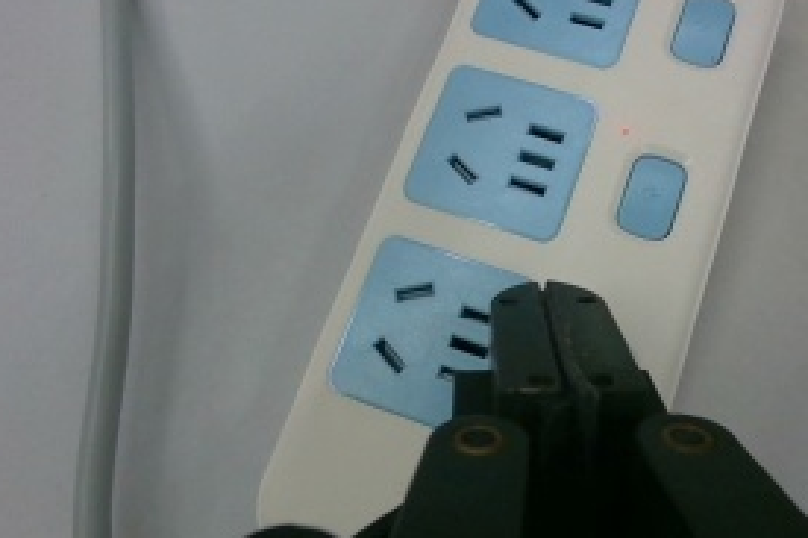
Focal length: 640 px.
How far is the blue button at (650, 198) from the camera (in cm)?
14.6
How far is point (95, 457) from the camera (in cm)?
15.6
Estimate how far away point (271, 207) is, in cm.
17.1
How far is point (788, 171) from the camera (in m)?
0.167
